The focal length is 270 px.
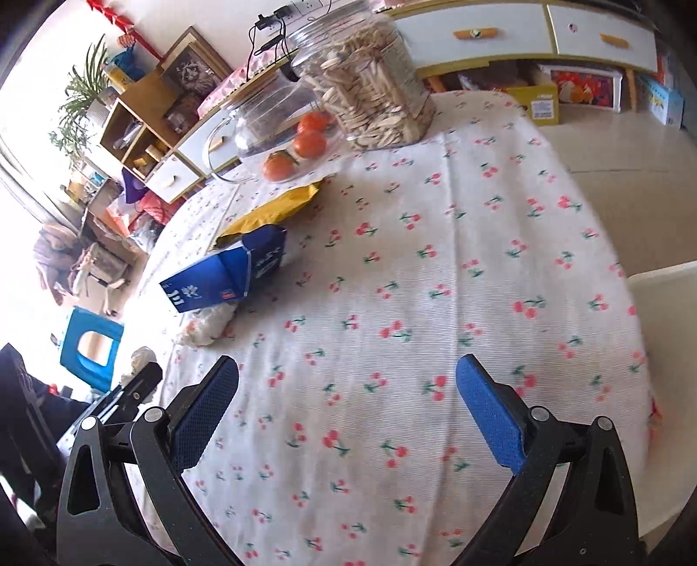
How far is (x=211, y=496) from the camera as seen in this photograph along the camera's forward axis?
154mm

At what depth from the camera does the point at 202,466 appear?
174mm

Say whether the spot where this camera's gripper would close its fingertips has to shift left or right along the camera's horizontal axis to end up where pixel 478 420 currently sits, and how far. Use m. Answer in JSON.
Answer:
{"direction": "right", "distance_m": 0.047}

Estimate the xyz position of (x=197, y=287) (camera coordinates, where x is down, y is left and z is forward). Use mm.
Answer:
(3, 127, 200)

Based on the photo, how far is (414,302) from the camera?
15.9cm

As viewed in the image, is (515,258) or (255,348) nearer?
(515,258)

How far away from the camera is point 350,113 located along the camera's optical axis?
22.0cm

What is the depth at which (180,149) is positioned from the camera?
87.5 centimetres

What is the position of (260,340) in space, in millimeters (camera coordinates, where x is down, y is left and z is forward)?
(46, 72, 208)

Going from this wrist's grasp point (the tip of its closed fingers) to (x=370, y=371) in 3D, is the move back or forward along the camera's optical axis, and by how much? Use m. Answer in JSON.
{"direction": "forward", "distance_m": 0.023}

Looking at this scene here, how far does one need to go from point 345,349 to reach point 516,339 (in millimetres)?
103

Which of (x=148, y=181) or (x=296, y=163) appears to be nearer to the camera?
(x=296, y=163)

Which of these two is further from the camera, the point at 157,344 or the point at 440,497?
the point at 157,344

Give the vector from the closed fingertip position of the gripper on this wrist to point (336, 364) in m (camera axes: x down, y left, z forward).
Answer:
(0.015, 0.009, 0.037)

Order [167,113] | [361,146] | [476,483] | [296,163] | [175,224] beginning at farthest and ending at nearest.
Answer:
[167,113] → [175,224] → [296,163] → [361,146] → [476,483]

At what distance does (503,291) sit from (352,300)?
98 millimetres

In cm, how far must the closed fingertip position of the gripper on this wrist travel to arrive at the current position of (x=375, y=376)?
3.0

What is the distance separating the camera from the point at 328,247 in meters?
0.22

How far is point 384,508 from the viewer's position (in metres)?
0.11

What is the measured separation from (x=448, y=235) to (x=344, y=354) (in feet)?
0.34

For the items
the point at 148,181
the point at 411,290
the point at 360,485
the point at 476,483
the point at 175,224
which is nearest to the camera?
the point at 476,483

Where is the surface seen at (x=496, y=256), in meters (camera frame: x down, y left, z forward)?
(-0.017, -0.090, 0.145)

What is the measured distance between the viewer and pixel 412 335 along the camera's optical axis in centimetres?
15.0

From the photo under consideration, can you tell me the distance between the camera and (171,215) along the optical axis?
1.35 metres

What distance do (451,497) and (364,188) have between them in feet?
0.78

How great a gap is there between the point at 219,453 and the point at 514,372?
0.22 meters

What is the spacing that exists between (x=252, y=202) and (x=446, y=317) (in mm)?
290
